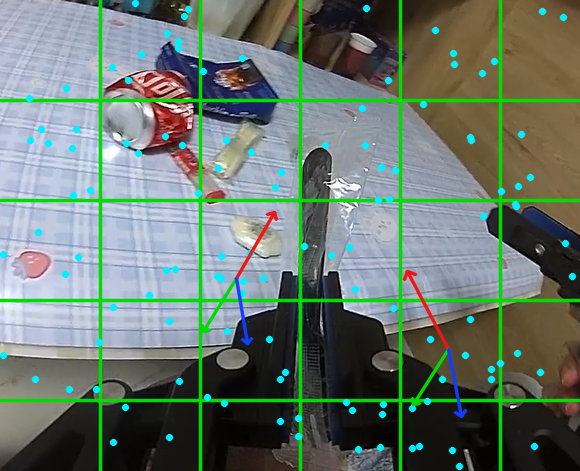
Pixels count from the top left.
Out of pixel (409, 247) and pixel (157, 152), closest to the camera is pixel (157, 152).
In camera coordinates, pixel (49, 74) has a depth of 39 cm.
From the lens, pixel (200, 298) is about 31 cm away.
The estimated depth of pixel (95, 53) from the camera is 46 cm.
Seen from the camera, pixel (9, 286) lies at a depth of 23 cm.
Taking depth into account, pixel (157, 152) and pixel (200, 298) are 17 cm apart.
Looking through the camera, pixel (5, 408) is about 52 cm away.
